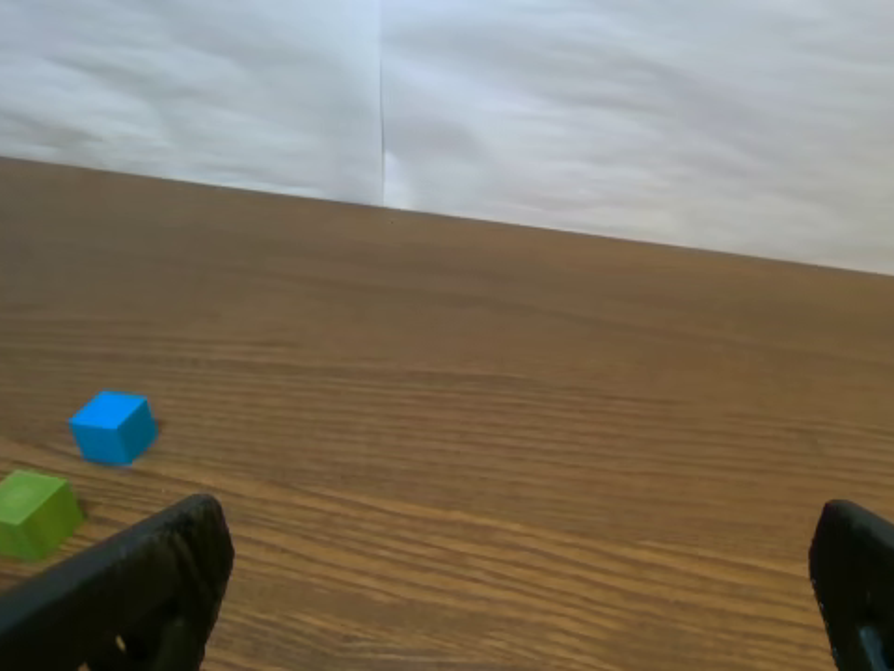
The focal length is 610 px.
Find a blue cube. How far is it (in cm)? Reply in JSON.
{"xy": [112, 427], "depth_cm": 31.1}
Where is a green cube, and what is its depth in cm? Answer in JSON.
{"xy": [27, 513], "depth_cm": 25.8}
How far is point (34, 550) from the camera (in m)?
0.26
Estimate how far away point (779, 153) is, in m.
0.56
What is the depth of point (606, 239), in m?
0.62
